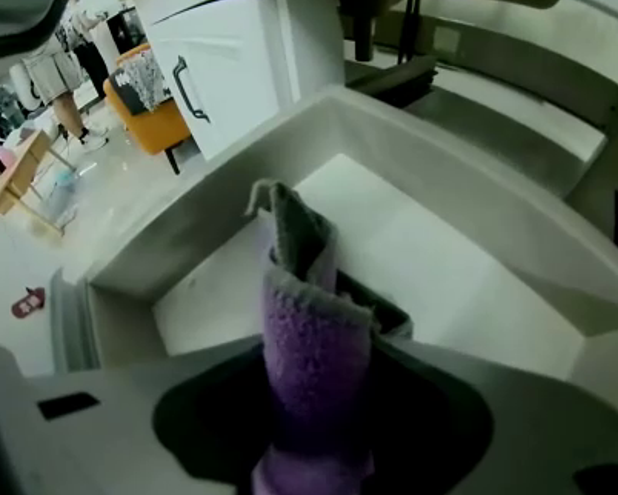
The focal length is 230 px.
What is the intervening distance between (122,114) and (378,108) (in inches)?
43.28

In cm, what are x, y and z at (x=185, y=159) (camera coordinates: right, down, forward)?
(-67.6, -45.8, 112.3)

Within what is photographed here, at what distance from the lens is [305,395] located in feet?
0.24

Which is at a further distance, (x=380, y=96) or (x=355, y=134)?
(x=380, y=96)

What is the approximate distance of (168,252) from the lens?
0.15 metres

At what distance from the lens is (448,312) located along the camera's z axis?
0.393 feet

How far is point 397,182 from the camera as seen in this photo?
14.9cm

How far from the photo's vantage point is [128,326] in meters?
0.14

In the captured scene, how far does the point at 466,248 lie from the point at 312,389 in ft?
0.39

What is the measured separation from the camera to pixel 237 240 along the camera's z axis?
0.577 ft

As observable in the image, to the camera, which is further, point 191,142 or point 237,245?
point 191,142

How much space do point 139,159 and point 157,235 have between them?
5.241ft

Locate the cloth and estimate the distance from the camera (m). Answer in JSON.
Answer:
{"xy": [314, 349], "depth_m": 0.071}

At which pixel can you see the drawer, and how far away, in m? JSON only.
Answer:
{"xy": [418, 245], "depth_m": 0.139}

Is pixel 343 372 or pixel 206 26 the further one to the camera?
pixel 206 26

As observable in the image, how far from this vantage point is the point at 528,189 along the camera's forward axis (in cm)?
7.7

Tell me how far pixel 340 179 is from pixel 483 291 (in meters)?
0.13

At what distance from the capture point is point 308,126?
149mm

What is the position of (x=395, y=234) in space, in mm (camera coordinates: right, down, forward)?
(57, -8, 146)
